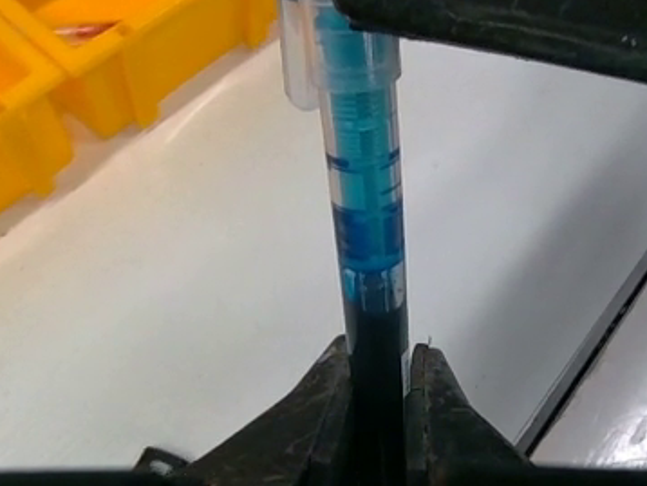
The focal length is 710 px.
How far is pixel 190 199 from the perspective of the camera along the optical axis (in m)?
0.42

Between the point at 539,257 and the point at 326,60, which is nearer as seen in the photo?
the point at 326,60

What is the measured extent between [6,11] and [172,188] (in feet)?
0.38

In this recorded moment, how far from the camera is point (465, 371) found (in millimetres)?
383

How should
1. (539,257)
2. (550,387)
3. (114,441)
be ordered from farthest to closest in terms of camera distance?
(539,257) > (550,387) > (114,441)

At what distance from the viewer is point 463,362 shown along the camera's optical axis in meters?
0.39

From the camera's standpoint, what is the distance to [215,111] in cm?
44.4

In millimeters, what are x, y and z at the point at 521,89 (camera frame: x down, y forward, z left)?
(-104, 471, -134)

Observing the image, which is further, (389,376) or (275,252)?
(275,252)

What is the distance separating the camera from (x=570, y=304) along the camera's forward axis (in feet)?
1.33

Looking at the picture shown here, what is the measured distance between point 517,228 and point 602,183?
72 mm

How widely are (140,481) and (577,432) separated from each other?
14.68 inches

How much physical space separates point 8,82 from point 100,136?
52mm

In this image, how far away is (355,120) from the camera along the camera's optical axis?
9.3 centimetres

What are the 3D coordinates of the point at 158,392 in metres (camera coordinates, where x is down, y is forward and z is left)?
(0.076, 0.368, 0.082)

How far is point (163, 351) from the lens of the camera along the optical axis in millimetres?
377

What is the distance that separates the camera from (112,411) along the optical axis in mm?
362

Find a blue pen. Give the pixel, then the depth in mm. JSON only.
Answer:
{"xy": [364, 165], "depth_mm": 97}
